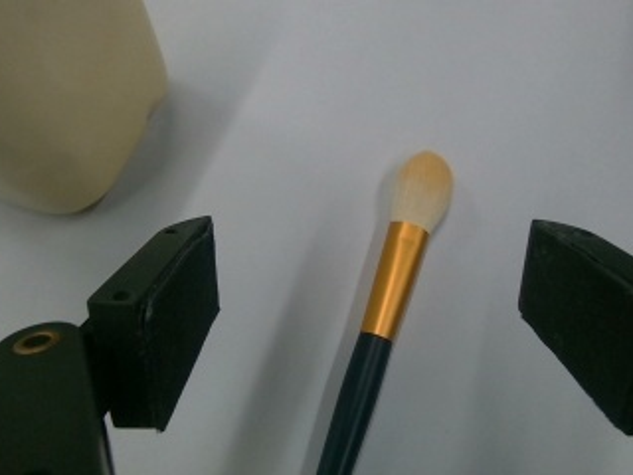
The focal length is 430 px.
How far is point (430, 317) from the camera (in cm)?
16.6
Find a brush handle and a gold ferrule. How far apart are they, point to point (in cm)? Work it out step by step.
Brush handle: at (370, 353), depth ≈ 14.9 cm
Gold ferrule: at (406, 240), depth ≈ 16.4 cm
Gap in the image plane ≈ 4.2 cm
Depth gap = 16.4 − 14.9 = 1.5 cm
Distance = √(gap in the image plane² + depth gap²) = √(4.2² + 1.5²) = 4.5 cm
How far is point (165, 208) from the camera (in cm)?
17.6
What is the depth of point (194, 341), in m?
0.090
